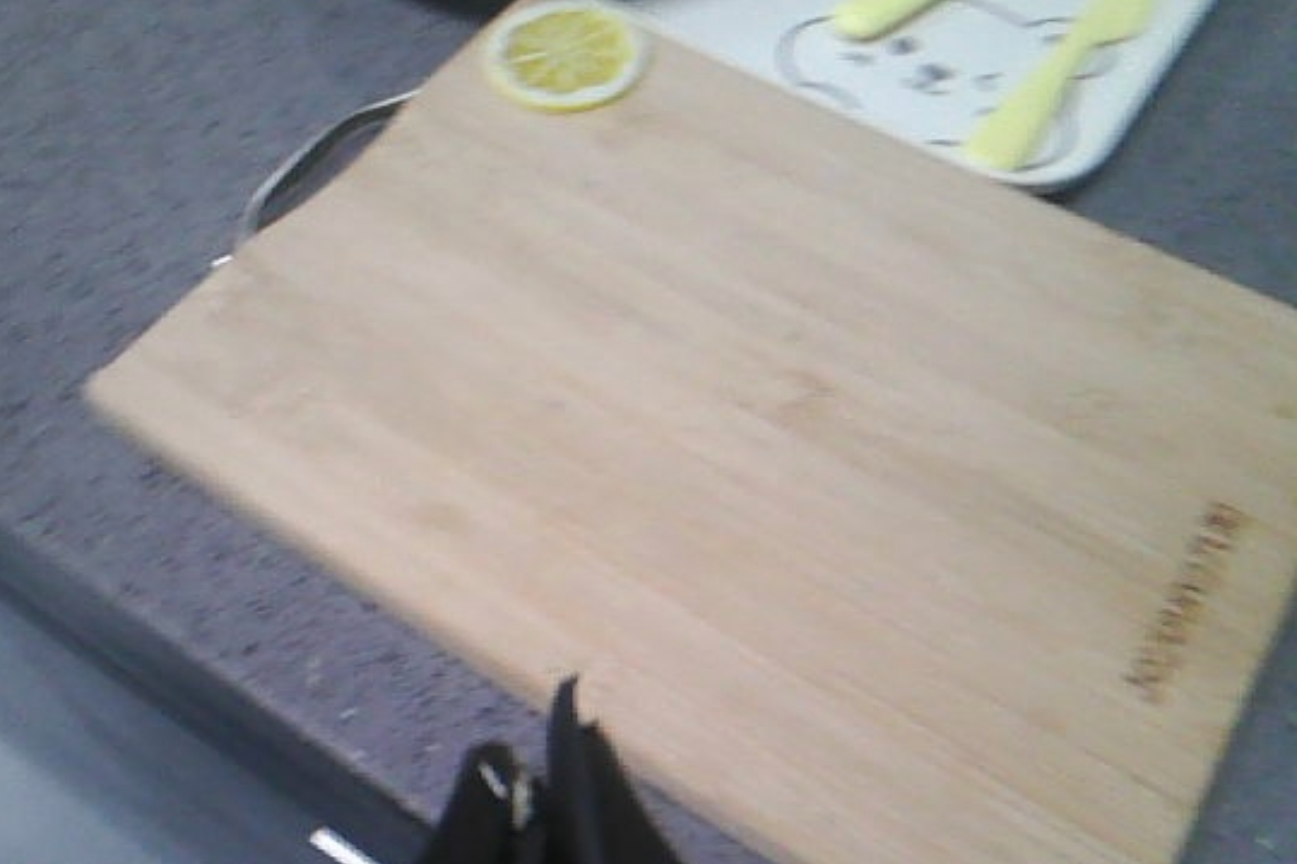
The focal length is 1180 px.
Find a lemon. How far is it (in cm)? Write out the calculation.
Position in the image: (561, 54)
Endpoints: (484, 56), (646, 56)
Apparent size = 646 - 484 = 162 px
Physical size: about 5.9 cm
Distance = focal length * physical size / apparent size = 1180 * 5.9 / 162 = 43.0 cm
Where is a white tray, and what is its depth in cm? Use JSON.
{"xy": [920, 83], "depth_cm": 45.4}
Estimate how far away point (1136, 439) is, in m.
0.35
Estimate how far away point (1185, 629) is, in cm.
31.8
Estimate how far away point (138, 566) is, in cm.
35.2
